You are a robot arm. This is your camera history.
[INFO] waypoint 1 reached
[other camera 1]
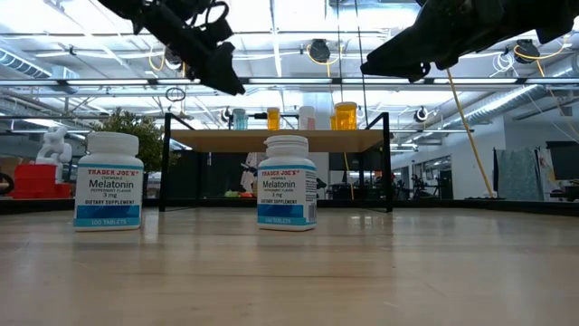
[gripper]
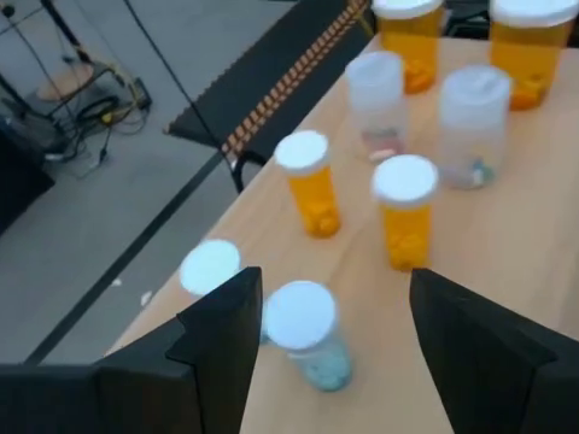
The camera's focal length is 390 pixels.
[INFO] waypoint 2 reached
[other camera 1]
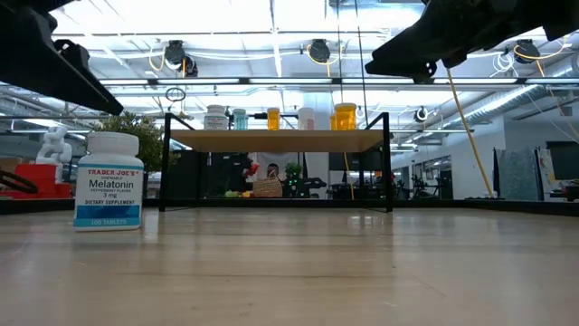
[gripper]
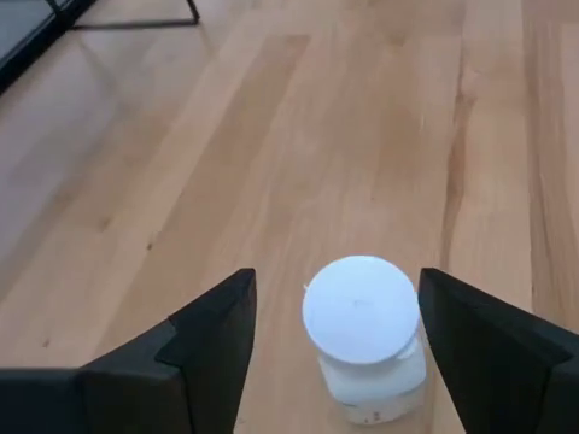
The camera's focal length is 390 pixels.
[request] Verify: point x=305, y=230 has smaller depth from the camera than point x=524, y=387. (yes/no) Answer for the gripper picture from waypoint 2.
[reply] no
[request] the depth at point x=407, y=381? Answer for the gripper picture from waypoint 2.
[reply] Point x=407, y=381 sits 12.6 cm from the camera.
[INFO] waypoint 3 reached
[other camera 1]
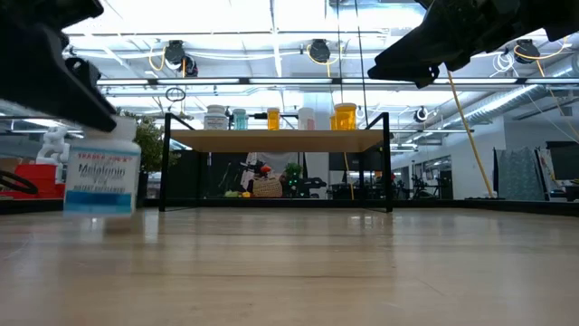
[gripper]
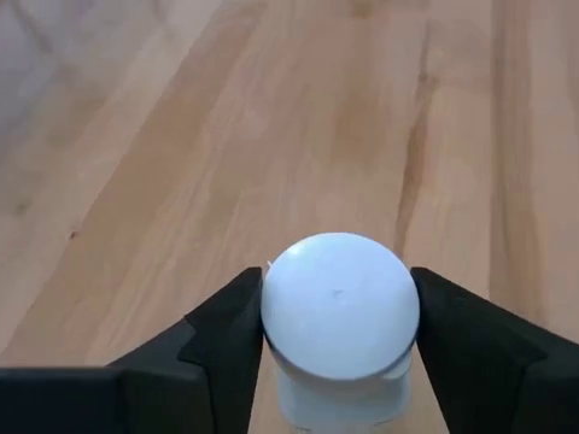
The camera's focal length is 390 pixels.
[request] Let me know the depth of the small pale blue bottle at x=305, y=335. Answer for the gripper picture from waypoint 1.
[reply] The small pale blue bottle at x=305, y=335 is at a depth of 13.3 cm.
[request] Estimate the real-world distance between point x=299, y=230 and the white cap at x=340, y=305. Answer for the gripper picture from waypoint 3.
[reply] The vector from point x=299, y=230 to the white cap at x=340, y=305 has a length of 12.4 cm.
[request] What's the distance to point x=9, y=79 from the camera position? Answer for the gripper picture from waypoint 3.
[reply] Seen from the camera, point x=9, y=79 lies at a depth of 34.6 cm.
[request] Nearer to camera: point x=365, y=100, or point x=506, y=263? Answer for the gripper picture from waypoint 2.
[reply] Between point x=365, y=100 and point x=506, y=263, the one that comes first in depth is point x=506, y=263.
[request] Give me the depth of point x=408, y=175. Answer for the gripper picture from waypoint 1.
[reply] The estimated depth of point x=408, y=175 from the camera is 16.4 cm.
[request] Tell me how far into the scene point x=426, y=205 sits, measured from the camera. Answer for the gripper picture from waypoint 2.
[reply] The estimated depth of point x=426, y=205 from the camera is 24.2 cm.
